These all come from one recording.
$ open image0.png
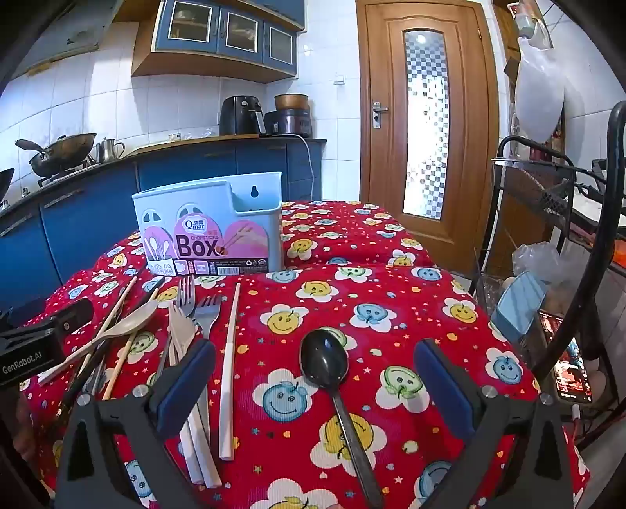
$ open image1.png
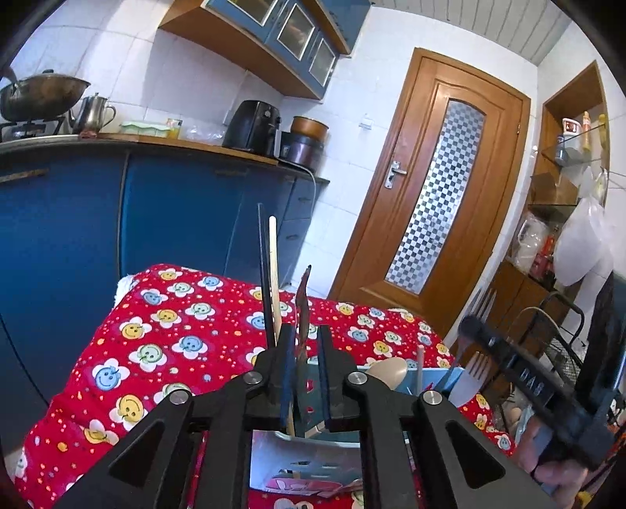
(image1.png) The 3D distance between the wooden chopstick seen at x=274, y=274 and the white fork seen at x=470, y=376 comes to 199 millimetres.
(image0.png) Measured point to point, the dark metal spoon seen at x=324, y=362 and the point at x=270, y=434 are 53 millimetres apart.
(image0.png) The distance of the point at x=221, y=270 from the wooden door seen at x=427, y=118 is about 1450 millimetres.
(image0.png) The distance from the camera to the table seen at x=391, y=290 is 228 millimetres.
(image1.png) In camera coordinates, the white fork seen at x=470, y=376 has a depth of 172 millimetres.
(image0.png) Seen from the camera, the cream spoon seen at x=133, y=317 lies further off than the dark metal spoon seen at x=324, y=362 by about 36 millimetres.
